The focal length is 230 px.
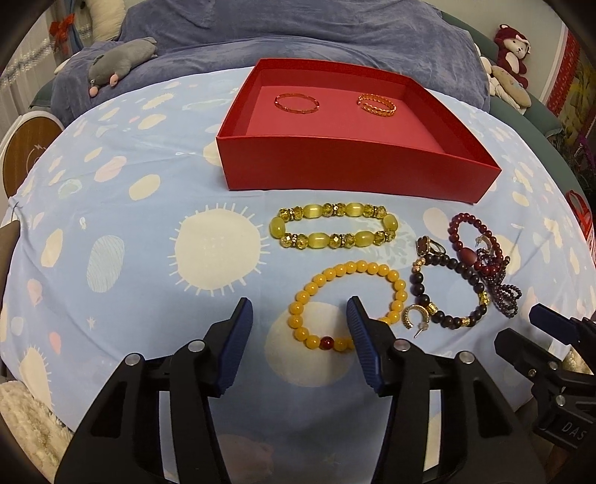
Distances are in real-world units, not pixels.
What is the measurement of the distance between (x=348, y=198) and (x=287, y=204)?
4.8 centimetres

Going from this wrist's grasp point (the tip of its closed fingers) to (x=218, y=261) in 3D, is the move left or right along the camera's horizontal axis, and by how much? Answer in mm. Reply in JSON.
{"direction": "left", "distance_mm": 50}

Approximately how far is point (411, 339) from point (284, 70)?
14.27 inches

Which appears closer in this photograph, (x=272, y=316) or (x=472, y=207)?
(x=272, y=316)

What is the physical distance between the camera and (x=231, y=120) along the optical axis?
0.156 m

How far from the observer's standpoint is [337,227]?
0.158 m

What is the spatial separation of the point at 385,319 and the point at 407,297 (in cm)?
2.1

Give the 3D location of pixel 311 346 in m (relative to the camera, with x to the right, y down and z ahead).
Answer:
(0.007, 0.055, 0.113)

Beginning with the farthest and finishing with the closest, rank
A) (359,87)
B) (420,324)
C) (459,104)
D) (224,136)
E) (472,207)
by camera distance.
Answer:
1. (459,104)
2. (359,87)
3. (472,207)
4. (224,136)
5. (420,324)

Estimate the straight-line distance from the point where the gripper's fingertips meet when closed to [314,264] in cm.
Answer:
2.6

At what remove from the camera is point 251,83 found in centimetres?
21.9

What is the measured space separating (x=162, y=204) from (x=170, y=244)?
1.65 inches

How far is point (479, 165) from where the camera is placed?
139 millimetres

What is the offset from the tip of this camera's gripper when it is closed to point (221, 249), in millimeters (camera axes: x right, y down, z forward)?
(-50, -30, 13)

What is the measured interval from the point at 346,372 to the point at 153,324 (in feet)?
0.382

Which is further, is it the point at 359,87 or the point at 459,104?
the point at 459,104

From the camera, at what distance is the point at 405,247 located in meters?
0.153

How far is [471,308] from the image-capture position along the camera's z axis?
12.7 cm

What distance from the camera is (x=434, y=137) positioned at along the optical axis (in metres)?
0.242

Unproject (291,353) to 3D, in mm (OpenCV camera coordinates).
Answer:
(-3, 59, 112)

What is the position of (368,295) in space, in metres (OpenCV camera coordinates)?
(0.043, 0.033, 0.132)

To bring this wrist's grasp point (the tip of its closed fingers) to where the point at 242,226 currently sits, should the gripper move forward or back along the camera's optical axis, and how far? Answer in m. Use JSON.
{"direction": "forward", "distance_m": 0.023}

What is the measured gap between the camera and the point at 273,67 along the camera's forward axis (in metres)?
0.267

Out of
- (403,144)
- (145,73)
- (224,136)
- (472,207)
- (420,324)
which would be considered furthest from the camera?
(145,73)

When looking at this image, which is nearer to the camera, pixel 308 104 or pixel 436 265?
pixel 436 265

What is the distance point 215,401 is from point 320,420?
56 millimetres

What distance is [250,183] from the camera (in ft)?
0.542
